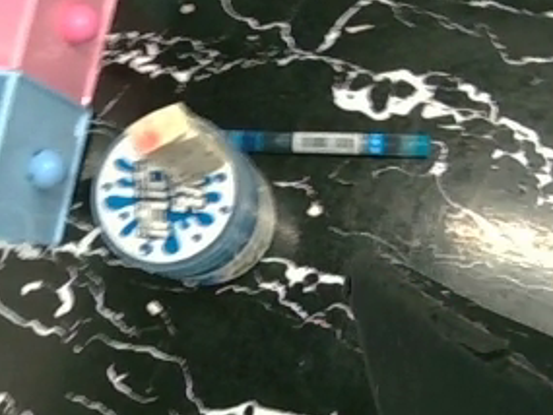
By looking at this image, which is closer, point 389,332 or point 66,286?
point 389,332

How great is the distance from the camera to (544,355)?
10.2 centimetres

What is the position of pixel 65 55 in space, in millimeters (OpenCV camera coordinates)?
(-103, -75, 358)

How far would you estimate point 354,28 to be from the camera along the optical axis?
373mm

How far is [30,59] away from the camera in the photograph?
0.33 metres

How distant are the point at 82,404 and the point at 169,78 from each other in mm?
169

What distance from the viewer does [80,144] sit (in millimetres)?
382

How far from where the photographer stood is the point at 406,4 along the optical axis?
37.1cm

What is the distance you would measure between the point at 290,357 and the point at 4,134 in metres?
0.16

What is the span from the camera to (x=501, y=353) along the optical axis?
0.334 ft

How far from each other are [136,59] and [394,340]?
0.29 meters

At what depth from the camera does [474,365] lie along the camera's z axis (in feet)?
0.34

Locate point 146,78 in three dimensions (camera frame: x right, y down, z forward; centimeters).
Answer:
(-6.8, -6.7, 38.8)

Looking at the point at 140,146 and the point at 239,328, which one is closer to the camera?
the point at 140,146

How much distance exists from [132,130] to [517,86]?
0.19 meters

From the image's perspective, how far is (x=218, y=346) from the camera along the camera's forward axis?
35.8 centimetres

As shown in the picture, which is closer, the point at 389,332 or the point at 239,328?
the point at 389,332

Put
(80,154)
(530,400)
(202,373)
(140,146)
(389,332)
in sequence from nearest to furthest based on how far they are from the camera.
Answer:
(530,400) → (389,332) → (140,146) → (202,373) → (80,154)

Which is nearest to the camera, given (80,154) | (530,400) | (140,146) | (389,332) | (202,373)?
(530,400)

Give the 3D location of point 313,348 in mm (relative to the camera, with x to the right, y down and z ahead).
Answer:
(15, 63, 351)

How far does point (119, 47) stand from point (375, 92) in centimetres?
13.6

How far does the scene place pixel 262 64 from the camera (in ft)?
1.24
